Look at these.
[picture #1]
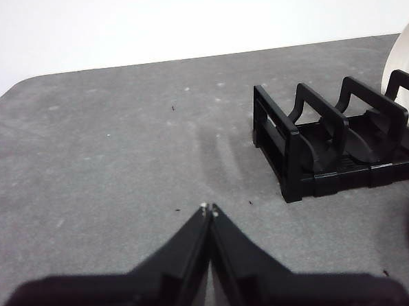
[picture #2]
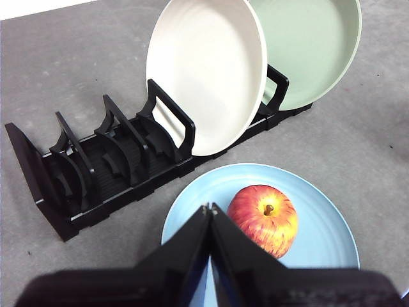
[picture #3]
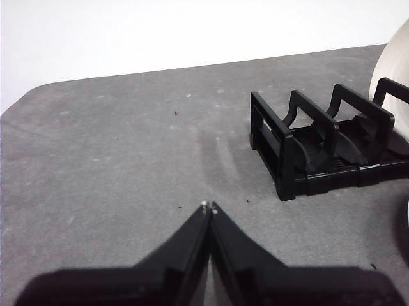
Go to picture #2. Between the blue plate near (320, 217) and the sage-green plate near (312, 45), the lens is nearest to the blue plate.
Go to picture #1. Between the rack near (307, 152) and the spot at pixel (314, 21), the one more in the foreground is the rack near (307, 152).
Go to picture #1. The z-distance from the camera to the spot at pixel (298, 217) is 283 mm.
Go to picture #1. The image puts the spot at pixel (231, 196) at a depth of 316 mm.
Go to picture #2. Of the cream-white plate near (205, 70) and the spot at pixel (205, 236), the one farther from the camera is the cream-white plate near (205, 70).
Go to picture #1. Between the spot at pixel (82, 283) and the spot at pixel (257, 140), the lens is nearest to the spot at pixel (82, 283).
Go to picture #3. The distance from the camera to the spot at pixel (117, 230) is 285 mm.
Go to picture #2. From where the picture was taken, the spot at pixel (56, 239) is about 314 mm away.
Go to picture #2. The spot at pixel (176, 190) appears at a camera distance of 361 mm.
